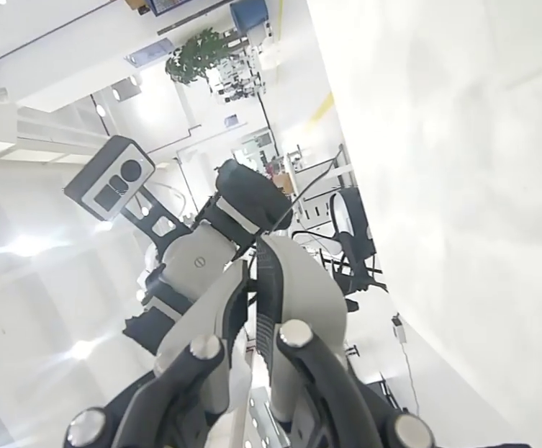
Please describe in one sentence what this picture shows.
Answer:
The picture shows a tilted view of a bright indoor workspace, with a robotic gripper in the foreground, another piece of robotic equipment beyond it, a large pale surface on the right, and a chair and a plant in the background.
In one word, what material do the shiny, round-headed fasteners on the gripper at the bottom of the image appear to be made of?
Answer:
Metal
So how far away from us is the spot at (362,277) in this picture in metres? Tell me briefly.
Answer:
I'd estimate 2.57 meters.
